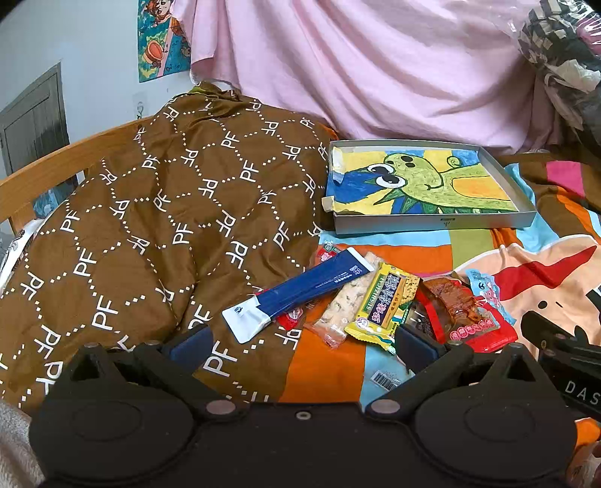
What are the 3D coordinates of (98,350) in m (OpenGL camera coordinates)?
(-0.072, -0.032, -0.076)

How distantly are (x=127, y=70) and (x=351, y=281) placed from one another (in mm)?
939

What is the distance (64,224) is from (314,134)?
424 mm

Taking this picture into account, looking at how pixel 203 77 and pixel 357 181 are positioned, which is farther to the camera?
pixel 203 77

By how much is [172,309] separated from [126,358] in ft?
0.677

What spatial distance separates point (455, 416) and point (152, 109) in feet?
3.150

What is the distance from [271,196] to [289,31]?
41.5 centimetres

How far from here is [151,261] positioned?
283 millimetres

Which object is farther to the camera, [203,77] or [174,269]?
[203,77]

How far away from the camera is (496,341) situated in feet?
0.702

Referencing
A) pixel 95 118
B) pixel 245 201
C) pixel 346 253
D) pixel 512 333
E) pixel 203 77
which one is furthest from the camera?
pixel 95 118

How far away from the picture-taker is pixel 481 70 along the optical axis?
45.2 centimetres

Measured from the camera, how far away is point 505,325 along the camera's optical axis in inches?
8.82

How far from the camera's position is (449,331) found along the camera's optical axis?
0.249 meters

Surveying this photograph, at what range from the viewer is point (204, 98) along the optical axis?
17.76 inches

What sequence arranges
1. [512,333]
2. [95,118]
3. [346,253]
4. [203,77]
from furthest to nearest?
[95,118] > [203,77] > [346,253] > [512,333]

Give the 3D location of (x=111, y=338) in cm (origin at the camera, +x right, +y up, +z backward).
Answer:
(-17.8, -7.3, -20.9)

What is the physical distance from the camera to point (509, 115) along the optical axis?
49.0 centimetres

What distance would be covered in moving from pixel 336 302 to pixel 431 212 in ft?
0.776

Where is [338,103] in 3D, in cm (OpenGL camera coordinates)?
(7.7, 34.5, -55.1)

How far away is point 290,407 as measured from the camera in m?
0.061

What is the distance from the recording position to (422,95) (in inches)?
20.41

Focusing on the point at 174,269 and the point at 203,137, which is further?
the point at 203,137
